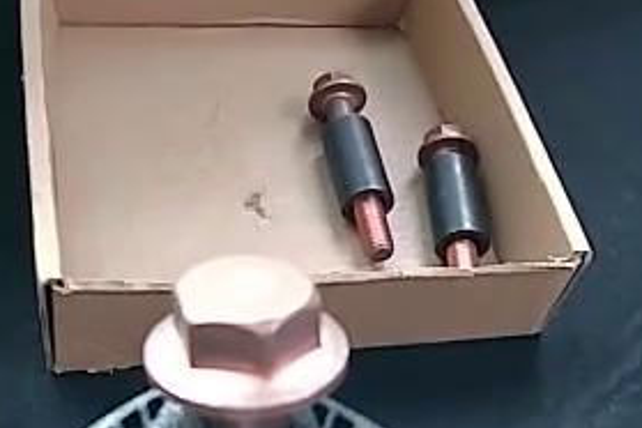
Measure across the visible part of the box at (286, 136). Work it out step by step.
True size ≈ 15.2 cm
Edges: (31, 153), (529, 121)
Apparent size = sqrt((529 - 31)^2 + (153 - 121)^2) = 499 px
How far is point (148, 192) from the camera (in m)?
0.335
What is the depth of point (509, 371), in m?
0.330
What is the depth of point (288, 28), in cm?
40.3
